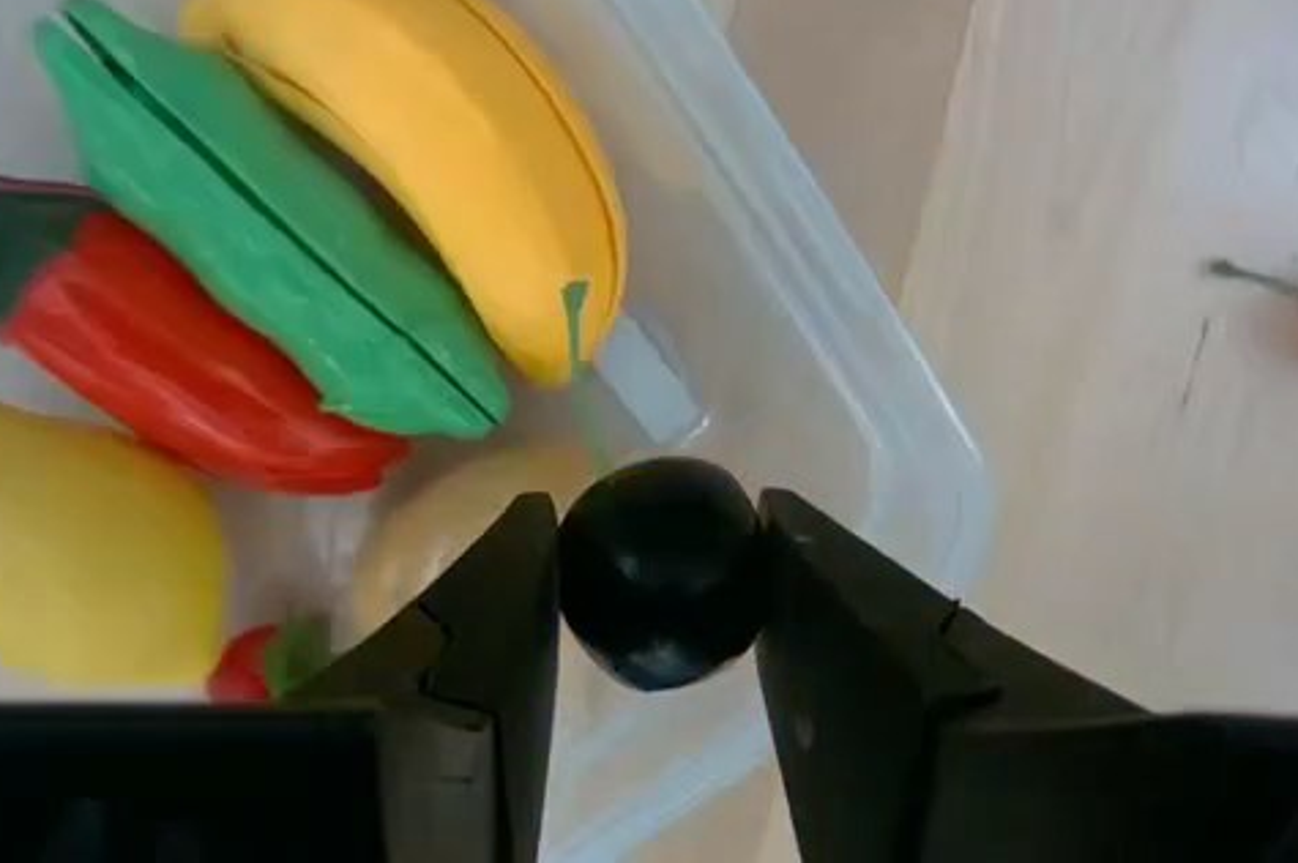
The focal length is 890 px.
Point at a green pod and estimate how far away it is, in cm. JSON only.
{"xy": [258, 206], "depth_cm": 14.2}
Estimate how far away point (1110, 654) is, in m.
0.216
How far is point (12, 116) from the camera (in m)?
0.165
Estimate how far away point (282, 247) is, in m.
0.143
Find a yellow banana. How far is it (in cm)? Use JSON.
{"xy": [435, 113], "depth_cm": 13.9}
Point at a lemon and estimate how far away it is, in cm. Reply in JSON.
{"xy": [80, 536], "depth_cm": 14.4}
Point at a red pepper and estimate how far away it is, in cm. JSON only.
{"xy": [165, 359], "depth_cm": 14.6}
